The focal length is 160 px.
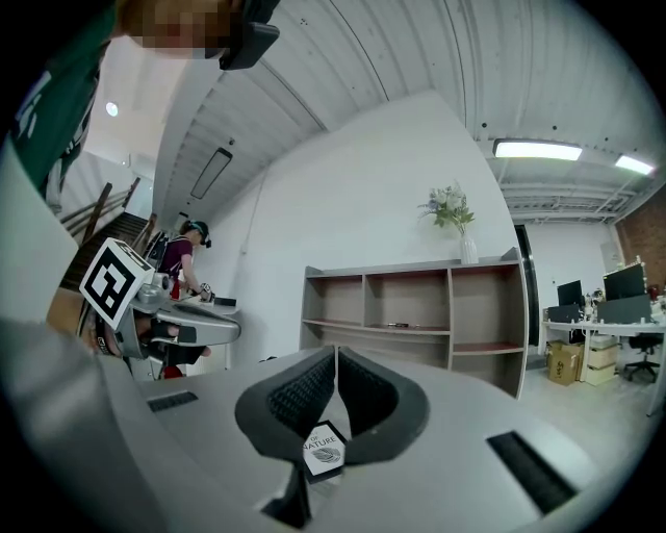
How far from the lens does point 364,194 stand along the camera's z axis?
2.948ft

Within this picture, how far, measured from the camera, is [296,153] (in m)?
1.503

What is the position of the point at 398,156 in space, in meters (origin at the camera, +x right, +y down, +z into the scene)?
(0.391, -0.699, 0.835)

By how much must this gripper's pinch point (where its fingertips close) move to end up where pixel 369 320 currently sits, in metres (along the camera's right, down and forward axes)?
(0.152, 0.171, 0.537)

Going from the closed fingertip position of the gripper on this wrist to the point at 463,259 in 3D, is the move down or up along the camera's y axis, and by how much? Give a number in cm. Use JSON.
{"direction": "up", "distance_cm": 8.2}

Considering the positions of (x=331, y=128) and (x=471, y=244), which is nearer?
(x=471, y=244)

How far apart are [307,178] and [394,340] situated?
1.351 metres

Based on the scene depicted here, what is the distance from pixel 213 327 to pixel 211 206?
356.8 centimetres

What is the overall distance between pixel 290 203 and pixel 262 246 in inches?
18.02

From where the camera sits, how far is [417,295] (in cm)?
62.4

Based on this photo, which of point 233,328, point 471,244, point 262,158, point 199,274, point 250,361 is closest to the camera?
point 233,328

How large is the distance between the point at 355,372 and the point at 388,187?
37.35 inches

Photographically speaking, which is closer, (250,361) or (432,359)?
(432,359)

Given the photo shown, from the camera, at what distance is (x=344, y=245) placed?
889 millimetres

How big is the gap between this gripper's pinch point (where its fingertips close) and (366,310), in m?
0.550

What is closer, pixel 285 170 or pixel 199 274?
pixel 285 170

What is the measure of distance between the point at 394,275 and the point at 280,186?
4.726ft

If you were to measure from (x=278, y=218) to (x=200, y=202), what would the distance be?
98.08 inches

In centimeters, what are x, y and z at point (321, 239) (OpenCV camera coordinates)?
(-9.5, -17.6, 99.2)

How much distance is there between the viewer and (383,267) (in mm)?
745

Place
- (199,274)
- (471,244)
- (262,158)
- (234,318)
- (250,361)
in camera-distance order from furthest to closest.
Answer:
(199,274)
(262,158)
(234,318)
(250,361)
(471,244)

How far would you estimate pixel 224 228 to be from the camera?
2.096m

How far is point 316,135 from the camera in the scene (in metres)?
1.399

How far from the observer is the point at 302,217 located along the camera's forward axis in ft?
3.766

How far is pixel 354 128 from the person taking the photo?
3.693ft

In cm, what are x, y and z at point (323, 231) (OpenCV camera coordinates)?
(-8.3, -23.2, 100.0)

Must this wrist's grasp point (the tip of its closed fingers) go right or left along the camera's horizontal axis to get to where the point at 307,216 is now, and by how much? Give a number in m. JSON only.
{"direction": "left", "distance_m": 0.203}
